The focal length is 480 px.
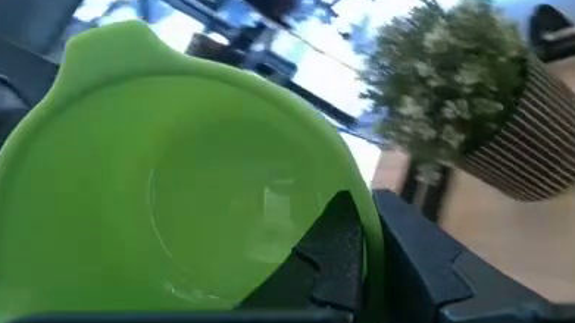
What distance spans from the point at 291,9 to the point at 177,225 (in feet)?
7.202

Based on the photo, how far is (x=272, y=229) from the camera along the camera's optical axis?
0.140 m

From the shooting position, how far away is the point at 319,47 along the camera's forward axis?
134.04 inches

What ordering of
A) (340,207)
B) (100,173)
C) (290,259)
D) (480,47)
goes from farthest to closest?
1. (480,47)
2. (100,173)
3. (340,207)
4. (290,259)

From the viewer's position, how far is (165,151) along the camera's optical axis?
5.37 inches

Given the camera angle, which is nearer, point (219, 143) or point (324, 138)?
point (324, 138)

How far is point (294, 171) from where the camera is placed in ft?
0.442

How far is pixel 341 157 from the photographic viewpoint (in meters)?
0.100

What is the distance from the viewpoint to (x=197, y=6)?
3.291 m

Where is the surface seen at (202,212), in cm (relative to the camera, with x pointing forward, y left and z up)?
(14.3, 2.5, -1.5)

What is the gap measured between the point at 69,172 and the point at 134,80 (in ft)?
0.119

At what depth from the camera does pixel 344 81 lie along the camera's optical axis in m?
3.046

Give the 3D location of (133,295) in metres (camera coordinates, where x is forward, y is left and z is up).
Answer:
(0.136, 0.042, -0.037)

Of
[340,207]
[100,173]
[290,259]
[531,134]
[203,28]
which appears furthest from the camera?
[203,28]

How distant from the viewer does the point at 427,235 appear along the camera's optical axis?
0.080 m

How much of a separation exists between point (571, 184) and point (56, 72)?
0.828 meters

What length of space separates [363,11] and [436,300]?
3759mm

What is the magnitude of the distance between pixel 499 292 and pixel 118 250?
107mm

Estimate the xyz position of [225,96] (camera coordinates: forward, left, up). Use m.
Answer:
(0.126, 0.016, 0.017)

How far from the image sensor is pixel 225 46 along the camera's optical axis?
105.92 inches

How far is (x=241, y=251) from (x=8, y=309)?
0.191 feet

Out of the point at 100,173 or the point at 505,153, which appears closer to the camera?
the point at 100,173

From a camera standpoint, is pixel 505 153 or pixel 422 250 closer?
pixel 422 250
